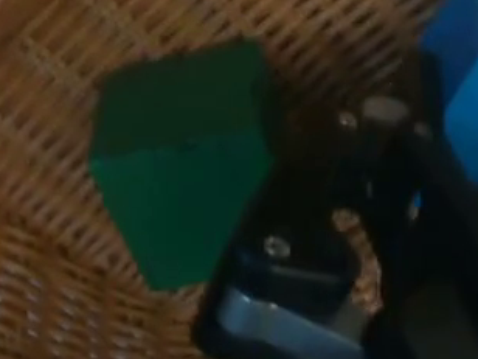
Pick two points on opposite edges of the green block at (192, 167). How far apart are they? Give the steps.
True size: about 4.9 cm
Endpoints: (99, 189), (276, 148)
Size in pixels = sqrt((276 - 99)^2 + (189 - 148)^2) = 182 px
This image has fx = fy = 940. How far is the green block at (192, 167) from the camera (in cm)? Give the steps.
Distance = focal length * true size / size in pixels = 940 * 4.9 / 182 = 25.3 cm
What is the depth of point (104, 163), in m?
0.252
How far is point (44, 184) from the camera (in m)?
0.318
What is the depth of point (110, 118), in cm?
26.9
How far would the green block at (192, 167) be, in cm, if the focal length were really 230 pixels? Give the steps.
Distance = focal length * true size / size in pixels = 230 * 4.9 / 182 = 6.2 cm
